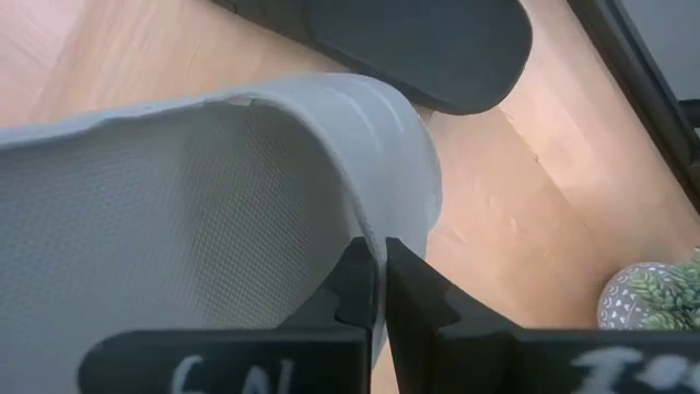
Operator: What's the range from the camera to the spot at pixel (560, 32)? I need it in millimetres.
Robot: 276 mm.
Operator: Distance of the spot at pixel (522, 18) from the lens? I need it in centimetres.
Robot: 19.1 cm.
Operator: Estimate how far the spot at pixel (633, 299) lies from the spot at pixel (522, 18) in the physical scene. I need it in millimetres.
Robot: 250 mm.
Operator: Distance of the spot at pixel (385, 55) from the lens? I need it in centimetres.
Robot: 17.9 cm.
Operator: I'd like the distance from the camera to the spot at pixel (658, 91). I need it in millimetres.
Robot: 279 mm.
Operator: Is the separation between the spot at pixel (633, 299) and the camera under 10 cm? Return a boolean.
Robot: False
